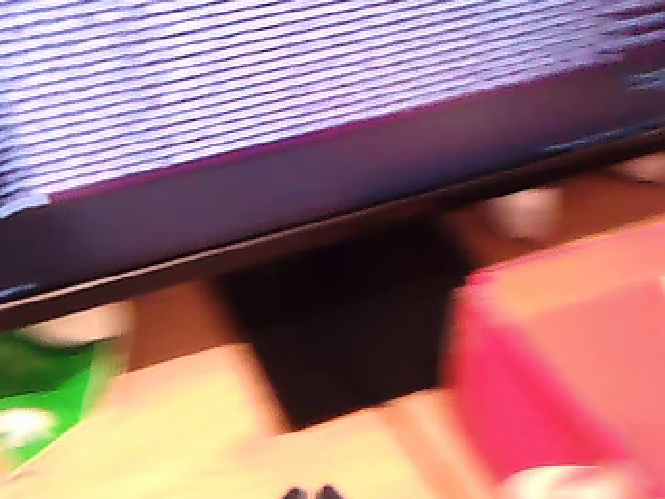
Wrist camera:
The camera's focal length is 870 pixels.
1. What's the depth to the point at (475,330)? Use centimetres.
~45.3 centimetres
2. Camera-to-point at (284,135) range? Use centimetres.
~43.6 centimetres
3. What's the length of the vector from the point at (529,41) to the point at (394,432)? Use centimetres.
~23.2 centimetres
4. Estimate how far from the lens the point at (529,41) is. Use centimetres.
~46.5 centimetres
5. The point at (6,58) — depth? Use centimetres.
~36.1 centimetres
6. Which one's further back, the point at (394,432) or the point at (382,4)?
the point at (394,432)
7. Quick one: depth of the point at (446,222)? Use centimetres.
~66.7 centimetres
